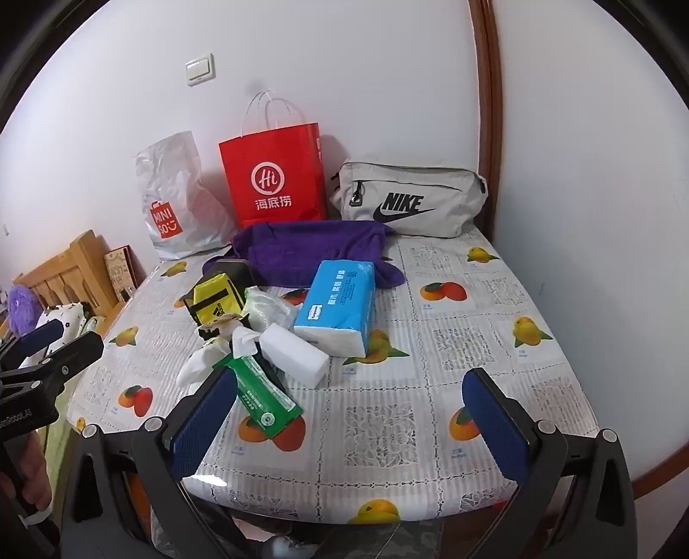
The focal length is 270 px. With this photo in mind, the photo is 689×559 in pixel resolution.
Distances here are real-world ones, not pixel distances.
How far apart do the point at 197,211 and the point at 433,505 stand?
706mm

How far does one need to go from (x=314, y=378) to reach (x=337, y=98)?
0.670 meters

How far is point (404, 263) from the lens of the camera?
51.7cm

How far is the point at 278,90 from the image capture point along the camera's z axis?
53.4 centimetres

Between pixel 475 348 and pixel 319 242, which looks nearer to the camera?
pixel 475 348

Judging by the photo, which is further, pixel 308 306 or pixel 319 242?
pixel 319 242

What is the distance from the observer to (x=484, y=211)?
0.724 metres

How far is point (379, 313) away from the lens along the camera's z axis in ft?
1.351

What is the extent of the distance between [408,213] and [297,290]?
306mm

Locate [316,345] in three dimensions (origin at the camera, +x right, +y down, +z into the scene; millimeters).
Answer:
(-44, 69, 344)

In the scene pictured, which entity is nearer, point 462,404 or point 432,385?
point 462,404

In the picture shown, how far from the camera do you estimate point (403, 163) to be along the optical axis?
562 millimetres

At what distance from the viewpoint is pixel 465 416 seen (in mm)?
261

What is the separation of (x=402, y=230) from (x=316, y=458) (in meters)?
0.509

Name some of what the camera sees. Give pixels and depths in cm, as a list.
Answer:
- grey Nike pouch (409, 202): 56.7 cm
- white Miniso plastic bag (172, 198): 49.6 cm
- fruit-print tablecloth (452, 344): 34.8 cm
- red paper bag (276, 181): 57.5 cm

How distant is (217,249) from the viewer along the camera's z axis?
2.096 feet

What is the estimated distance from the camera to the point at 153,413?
27.4 centimetres

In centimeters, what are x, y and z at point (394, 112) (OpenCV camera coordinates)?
(12.1, -48.9, 59.1)
